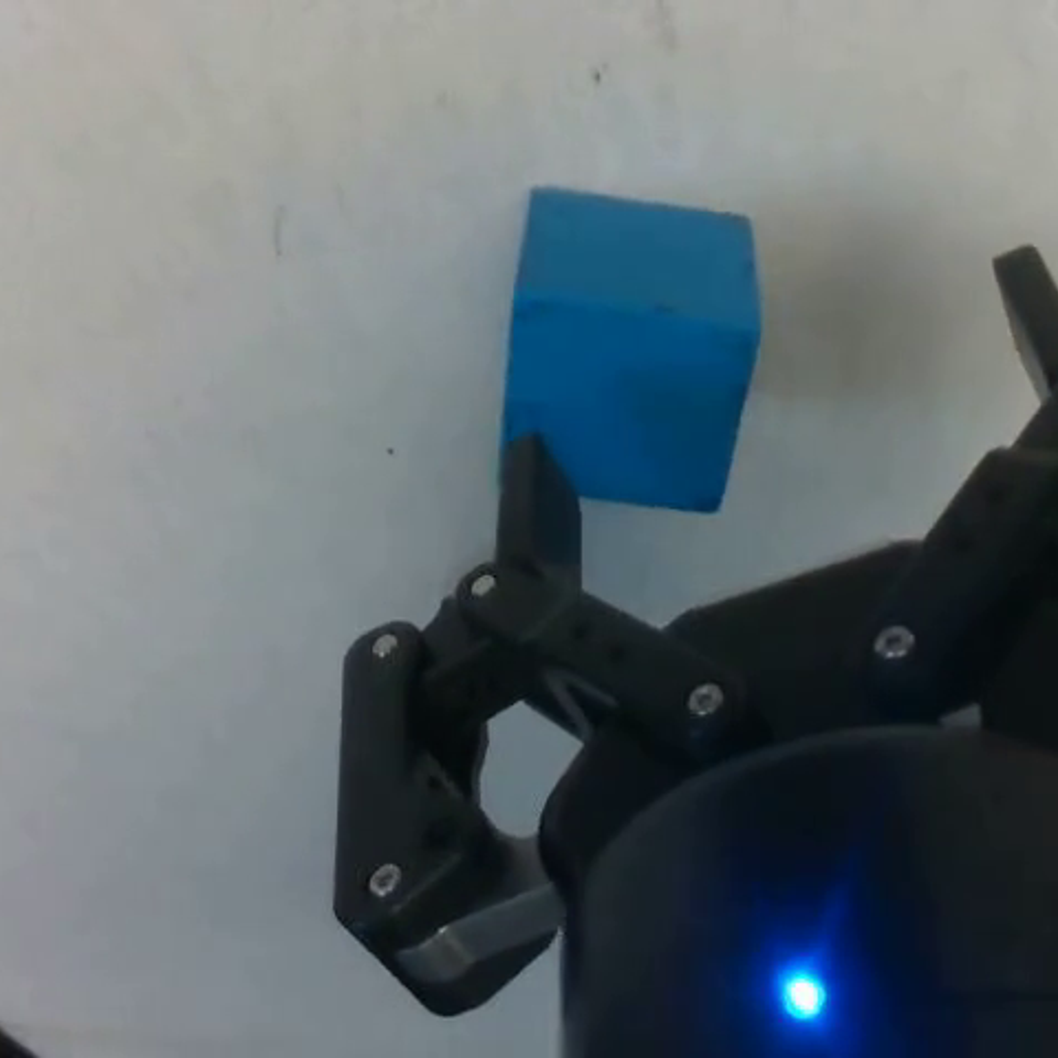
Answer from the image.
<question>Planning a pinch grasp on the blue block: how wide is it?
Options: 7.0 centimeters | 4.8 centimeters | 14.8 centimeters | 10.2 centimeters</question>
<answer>4.8 centimeters</answer>
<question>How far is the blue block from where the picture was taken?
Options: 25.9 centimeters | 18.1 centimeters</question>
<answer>25.9 centimeters</answer>
